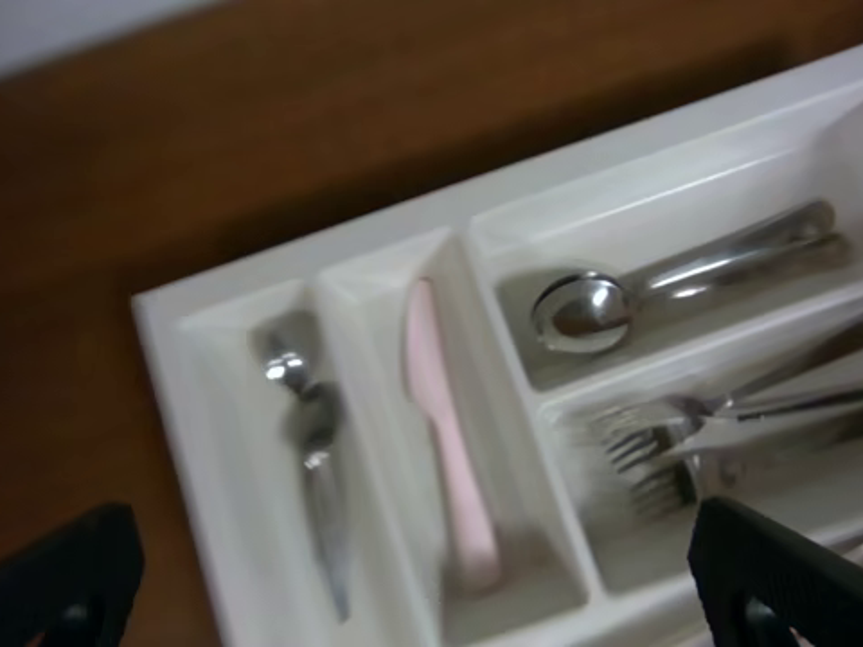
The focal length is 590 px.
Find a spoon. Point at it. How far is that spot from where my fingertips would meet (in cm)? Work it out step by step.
Where the fingertips would meet: pixel (414, 531), depth ≈ 9.5 cm
Spoon: pixel (588, 304), depth ≈ 32.2 cm
Ahead = object depth - fingertip depth = 32.2 - 9.5 = 22.7 cm
Right of the fingertips ≈ 9.4 cm
Down from the fingertips ≈ -4.5 cm
Straight-line distance = sqrt(ahead^2 + right^2 + down^2) = sqrt(22.7^2 + 9.4^2 + (-4.5)^2) = 25.0 cm
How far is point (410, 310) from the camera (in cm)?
34.5
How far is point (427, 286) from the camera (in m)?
0.345
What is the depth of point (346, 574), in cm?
32.9
